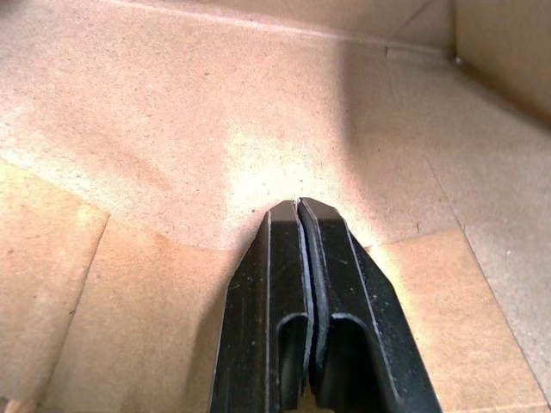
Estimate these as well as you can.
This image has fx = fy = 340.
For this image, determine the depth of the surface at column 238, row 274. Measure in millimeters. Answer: 69mm
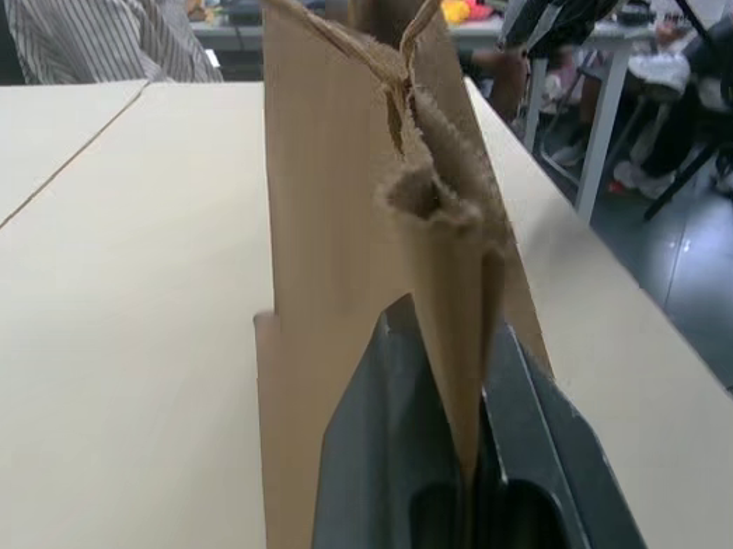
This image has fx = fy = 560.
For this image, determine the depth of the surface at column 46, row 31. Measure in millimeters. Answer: 826mm
